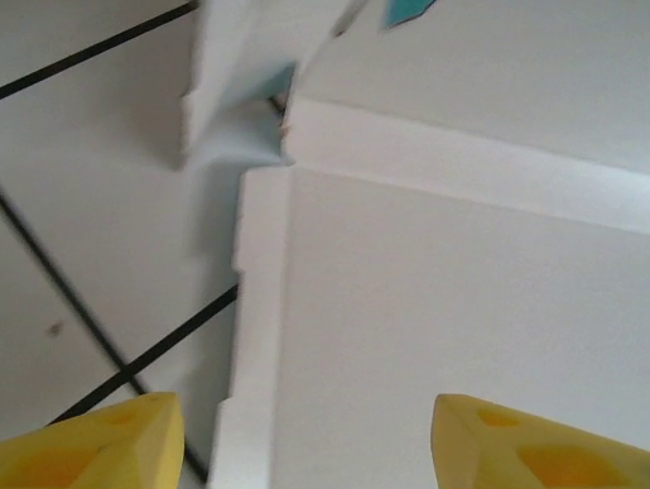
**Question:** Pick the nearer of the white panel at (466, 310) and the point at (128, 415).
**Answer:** The point at (128, 415)

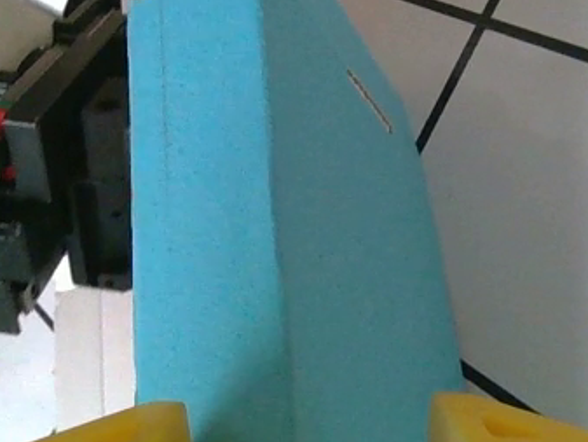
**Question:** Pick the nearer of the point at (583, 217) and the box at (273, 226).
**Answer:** The box at (273, 226)

